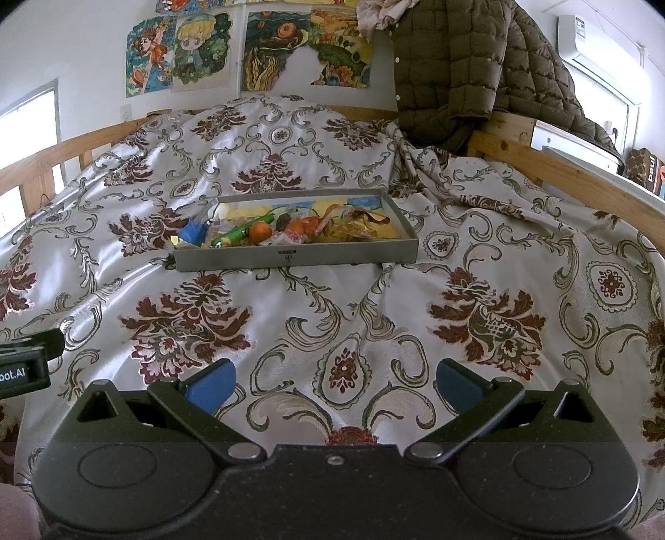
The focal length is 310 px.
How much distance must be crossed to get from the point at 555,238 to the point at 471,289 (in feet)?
0.504

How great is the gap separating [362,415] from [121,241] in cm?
44.1

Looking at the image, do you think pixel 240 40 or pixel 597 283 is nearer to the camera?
pixel 597 283

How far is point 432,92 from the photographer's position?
784 millimetres

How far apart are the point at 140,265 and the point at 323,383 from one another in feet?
0.983

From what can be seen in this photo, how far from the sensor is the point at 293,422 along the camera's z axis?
23.0 centimetres

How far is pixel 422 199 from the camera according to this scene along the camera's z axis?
593 millimetres

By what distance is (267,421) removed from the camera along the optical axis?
22.9cm

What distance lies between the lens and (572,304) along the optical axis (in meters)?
0.296

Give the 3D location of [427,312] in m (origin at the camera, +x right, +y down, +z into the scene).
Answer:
(0.106, 0.030, 0.351)

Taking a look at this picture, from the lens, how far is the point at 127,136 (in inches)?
29.69

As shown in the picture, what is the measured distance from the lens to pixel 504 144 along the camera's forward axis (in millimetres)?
606

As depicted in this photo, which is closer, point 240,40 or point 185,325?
point 185,325

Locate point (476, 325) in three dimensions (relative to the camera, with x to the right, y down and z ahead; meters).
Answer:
(0.163, 0.045, 0.332)

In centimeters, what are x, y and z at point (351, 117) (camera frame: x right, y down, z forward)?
(6.1, -68.1, 111.9)

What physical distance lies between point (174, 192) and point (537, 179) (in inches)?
30.86

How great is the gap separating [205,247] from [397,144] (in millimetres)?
694

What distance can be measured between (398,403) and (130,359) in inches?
9.92

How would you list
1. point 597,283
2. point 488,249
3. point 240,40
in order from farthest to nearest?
point 240,40 → point 488,249 → point 597,283

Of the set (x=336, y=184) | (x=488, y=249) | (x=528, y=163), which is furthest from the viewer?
(x=336, y=184)

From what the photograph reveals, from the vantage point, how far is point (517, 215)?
421 millimetres

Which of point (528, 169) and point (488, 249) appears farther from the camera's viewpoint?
point (528, 169)

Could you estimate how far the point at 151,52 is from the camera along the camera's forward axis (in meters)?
0.880
